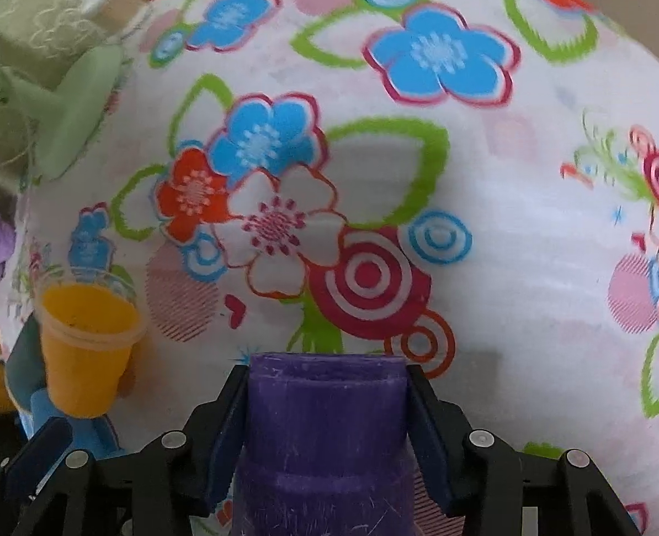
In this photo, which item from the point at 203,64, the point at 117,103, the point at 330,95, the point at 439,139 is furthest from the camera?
the point at 117,103

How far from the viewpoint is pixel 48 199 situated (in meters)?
0.281

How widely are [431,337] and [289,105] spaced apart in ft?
0.472

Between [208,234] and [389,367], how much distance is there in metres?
0.132

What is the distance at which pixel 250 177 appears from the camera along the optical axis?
179 millimetres

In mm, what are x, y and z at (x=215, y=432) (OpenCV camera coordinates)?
(-29, 42, 76)

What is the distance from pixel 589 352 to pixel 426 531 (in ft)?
0.376

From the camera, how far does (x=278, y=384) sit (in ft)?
0.291

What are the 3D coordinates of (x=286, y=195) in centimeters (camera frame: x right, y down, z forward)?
(-2.2, -3.7, 17.0)

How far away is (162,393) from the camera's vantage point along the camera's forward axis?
0.186m

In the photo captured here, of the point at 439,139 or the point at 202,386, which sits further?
the point at 202,386

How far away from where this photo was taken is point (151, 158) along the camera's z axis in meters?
0.214

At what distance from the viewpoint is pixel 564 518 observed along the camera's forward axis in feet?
0.147

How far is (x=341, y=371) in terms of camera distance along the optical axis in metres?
0.092

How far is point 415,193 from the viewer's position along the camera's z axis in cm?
14.7

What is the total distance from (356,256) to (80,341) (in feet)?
0.487

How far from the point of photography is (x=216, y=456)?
0.228ft

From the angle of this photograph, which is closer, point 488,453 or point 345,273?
point 488,453

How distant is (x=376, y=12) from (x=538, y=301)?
0.188 meters

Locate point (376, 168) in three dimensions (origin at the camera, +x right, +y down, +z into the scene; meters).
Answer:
(0.022, -0.047, 0.155)

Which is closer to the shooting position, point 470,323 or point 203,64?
point 470,323

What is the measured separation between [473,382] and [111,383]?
205 millimetres

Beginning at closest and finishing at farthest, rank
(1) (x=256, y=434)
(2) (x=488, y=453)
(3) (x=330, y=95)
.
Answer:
1. (2) (x=488, y=453)
2. (1) (x=256, y=434)
3. (3) (x=330, y=95)
